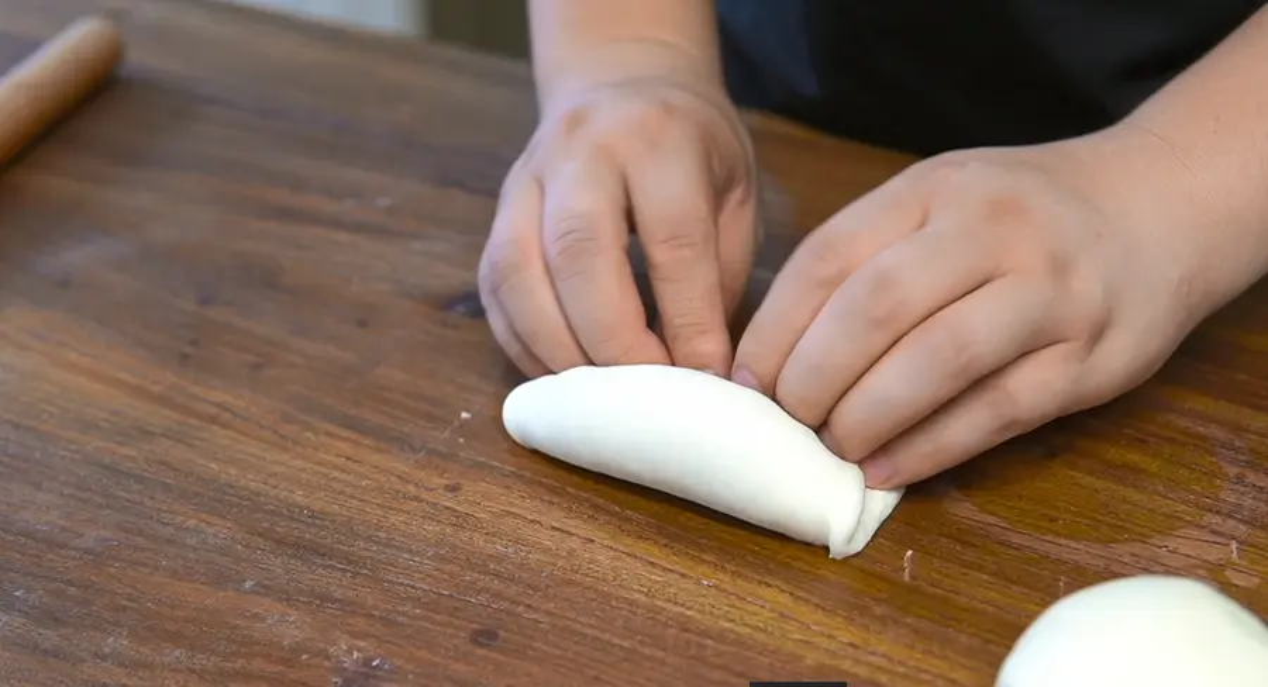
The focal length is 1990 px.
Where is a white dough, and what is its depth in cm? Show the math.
Position in the image: (702, 449)
Endpoints: (519, 387), (891, 511)
Size in the image = sqrt((891 - 519)^2 + (511 - 387)^2) = 392 px
True size: about 13.5 cm
Depth = focal length * true size / size in the image = 1990 * 13.5 / 392 = 68.5 cm
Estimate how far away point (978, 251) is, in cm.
66.3
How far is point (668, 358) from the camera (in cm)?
72.2
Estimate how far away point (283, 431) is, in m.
0.738
